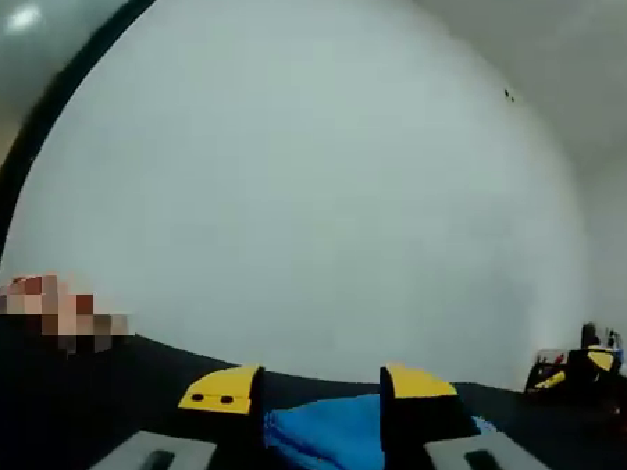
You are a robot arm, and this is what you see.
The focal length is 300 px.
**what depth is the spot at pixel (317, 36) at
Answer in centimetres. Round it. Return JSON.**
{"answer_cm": 78}

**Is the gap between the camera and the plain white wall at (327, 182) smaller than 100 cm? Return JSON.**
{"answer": true}

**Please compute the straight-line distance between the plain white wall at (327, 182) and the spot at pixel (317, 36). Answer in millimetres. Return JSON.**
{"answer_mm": 509}

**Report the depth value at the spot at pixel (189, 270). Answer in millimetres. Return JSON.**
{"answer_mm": 545}

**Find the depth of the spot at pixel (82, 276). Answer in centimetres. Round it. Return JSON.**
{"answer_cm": 45}

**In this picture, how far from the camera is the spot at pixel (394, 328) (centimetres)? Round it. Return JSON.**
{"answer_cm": 71}

